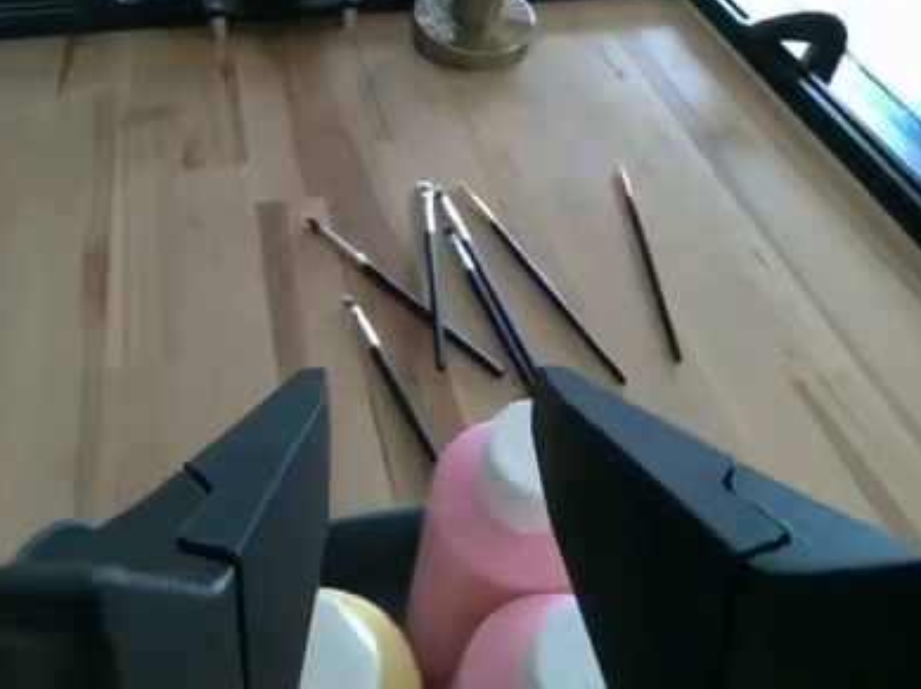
If this photo were mirrored horizontally, on which side of the thin paintbrush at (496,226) would the gripper appear, right or left?
A) right
B) left
Answer: A
A gripper heading camera-left to come level with the thin paintbrush halts here. Which error is this, overshot or stopped short?
A) overshot
B) stopped short
Answer: A
